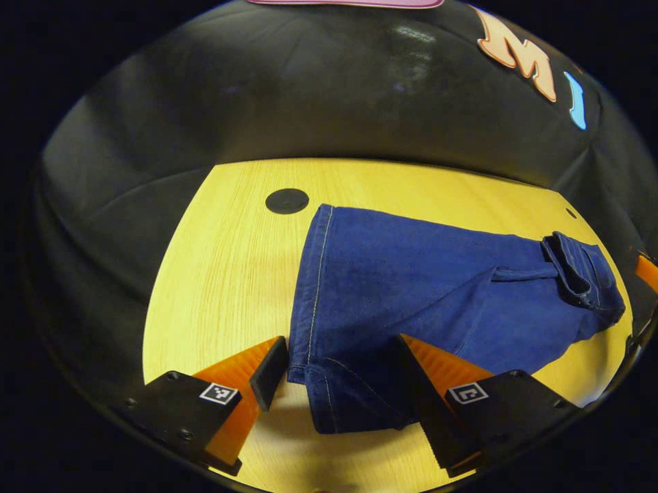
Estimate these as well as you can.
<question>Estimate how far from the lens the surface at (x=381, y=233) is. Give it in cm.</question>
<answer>21.3 cm</answer>
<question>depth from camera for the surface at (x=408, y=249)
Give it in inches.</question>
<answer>7.9 in</answer>
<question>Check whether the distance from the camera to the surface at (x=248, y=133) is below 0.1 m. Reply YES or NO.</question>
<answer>NO</answer>
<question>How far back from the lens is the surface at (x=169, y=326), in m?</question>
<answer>0.142 m</answer>
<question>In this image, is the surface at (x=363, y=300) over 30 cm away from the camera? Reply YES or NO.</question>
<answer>NO</answer>
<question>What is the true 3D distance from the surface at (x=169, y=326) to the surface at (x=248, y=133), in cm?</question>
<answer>29.4 cm</answer>
